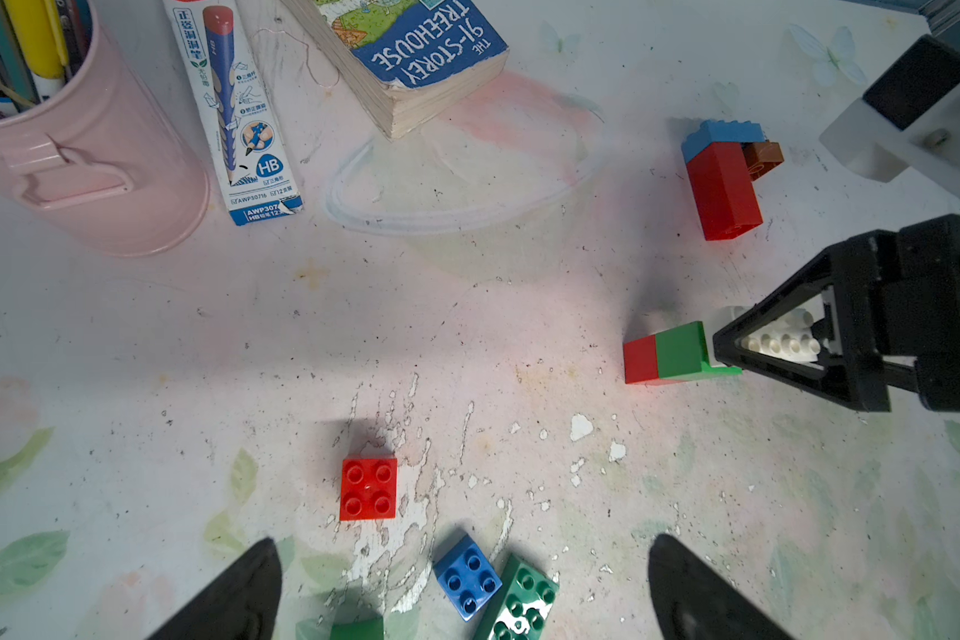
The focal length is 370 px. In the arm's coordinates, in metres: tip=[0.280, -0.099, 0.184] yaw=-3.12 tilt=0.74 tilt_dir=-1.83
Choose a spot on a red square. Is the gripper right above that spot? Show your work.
Red square: pixel (370, 476)
Spot straight below the gripper: (404, 467)
Error right in the picture ≈ -0.023 m
Error up in the picture ≈ -0.001 m
Picture right, in the arm's axes = (cos(yaw), sin(yaw)) = (cos(-3.12), sin(-3.12)) = (-1.000, -0.022)
Picture up, in the arm's axes = (-sin(yaw), cos(yaw)) = (0.022, -1.000)
Move = error right * picture right + error up * picture up = -0.023 * (-1.000, -0.022) + (-0.001) * (0.022, -1.000) = (0.023, 0.002) m
Goal = tip + move = (0.280, -0.099) + (0.023, 0.002) = (0.303, -0.097) m
Length of the move = sqrt(0.023^2 + 0.002^2) = 0.023 m
Lined up (within 0.02 m)? 0.023 >= 0.02, so no
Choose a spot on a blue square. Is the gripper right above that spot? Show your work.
Blue square: pixel (471, 582)
Spot straight below the gripper: (404, 467)
Error right in the picture ≈ 0.044 m
Error up in the picture ≈ -0.065 m
Picture right, in the arm's axes = (cos(yaw), sin(yaw)) = (cos(-3.12), sin(-3.12)) = (-1.000, -0.022)
Picture up, in the arm's axes = (-sin(yaw), cos(yaw)) = (0.022, -1.000)
Move = error right * picture right + error up * picture up = 0.044 * (-1.000, -0.022) + (-0.065) * (0.022, -1.000) = (-0.045, 0.064) m
Goal = tip + move = (0.280, -0.099) + (-0.045, 0.064) = (0.235, -0.035) m
Length of the move = sqrt((-0.045)^2 + 0.064^2) = 0.078 m
Lined up (within 0.02 m)? 0.078 >= 0.02, so no
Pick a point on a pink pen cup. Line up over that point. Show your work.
Pink pen cup: pixel (91, 157)
Spot straight below the gripper: (404, 467)
Error right in the picture ≈ -0.158 m
Error up in the picture ≈ 0.143 m
Picture right, in the arm's axes = (cos(yaw), sin(yaw)) = (cos(-3.12), sin(-3.12)) = (-1.000, -0.022)
Picture up, in the arm's axes = (-sin(yaw), cos(yaw)) = (0.022, -1.000)
Move = error right * picture right + error up * picture up = -0.158 * (-1.000, -0.022) + 0.143 * (0.022, -1.000) = (0.161, -0.140) m
Goal = tip + move = (0.280, -0.099) + (0.161, -0.140) = (0.441, -0.239) m
Length of the move = sqrt(0.161^2 + (-0.140)^2) = 0.213 m
Lined up to begin with (within 0.02 m)? 0.213 >= 0.02, so no
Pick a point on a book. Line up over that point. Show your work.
Book: pixel (415, 48)
Spot straight below the gripper: (404, 467)
Error right in the picture ≈ -0.004 m
Error up in the picture ≈ 0.295 m
Picture right, in the arm's axes = (cos(yaw), sin(yaw)) = (cos(-3.12), sin(-3.12)) = (-1.000, -0.022)
Picture up, in the arm's axes = (-sin(yaw), cos(yaw)) = (0.022, -1.000)
Move = error right * picture right + error up * picture up = -0.004 * (-1.000, -0.022) + 0.295 * (0.022, -1.000) = (0.010, -0.295) m
Goal = tip + move = (0.280, -0.099) + (0.010, -0.295) = (0.290, -0.394) m
Length of the move = sqrt(0.010^2 + (-0.295)^2) = 0.295 m
Lined up to begin with (within 0.02 m)? 0.295 >= 0.02, so no
